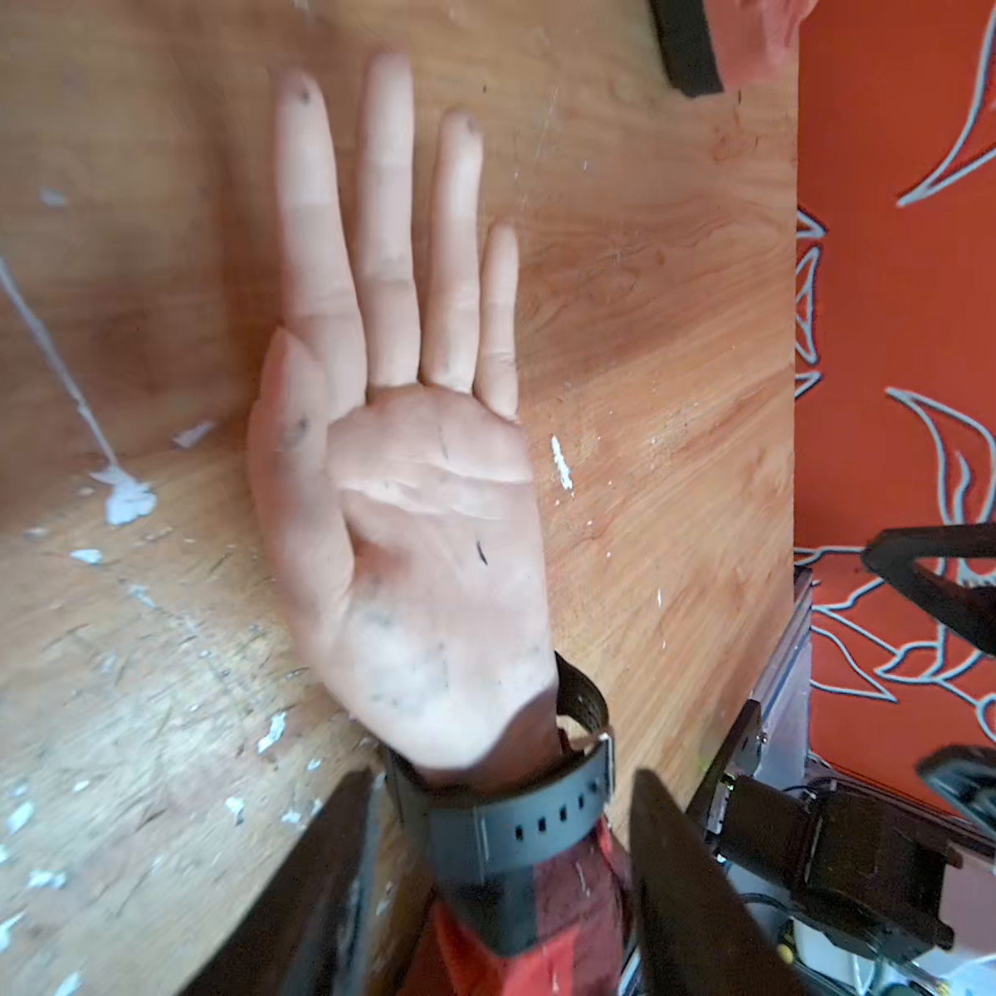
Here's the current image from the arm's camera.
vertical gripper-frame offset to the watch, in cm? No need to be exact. down 6 cm
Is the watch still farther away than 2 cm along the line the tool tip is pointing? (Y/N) Y
